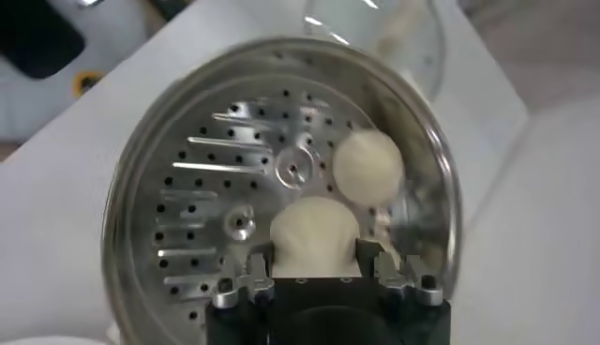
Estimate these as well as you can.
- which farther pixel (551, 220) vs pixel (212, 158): pixel (551, 220)
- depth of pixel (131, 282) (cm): 21.7
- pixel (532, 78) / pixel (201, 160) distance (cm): 85.3
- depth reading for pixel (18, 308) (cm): 33.3
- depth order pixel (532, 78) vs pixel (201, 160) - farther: pixel (532, 78)
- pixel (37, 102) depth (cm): 78.1
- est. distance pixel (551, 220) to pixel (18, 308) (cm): 74.6
